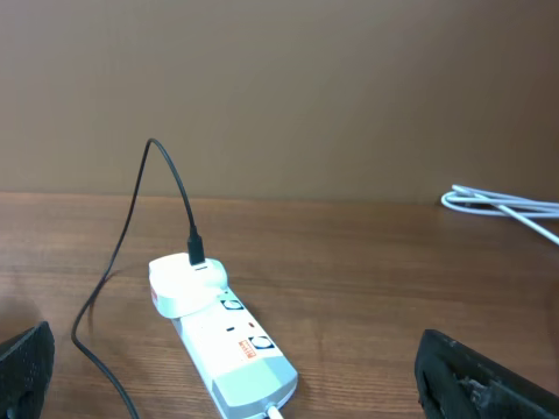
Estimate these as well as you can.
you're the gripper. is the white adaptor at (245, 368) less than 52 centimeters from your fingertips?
Yes
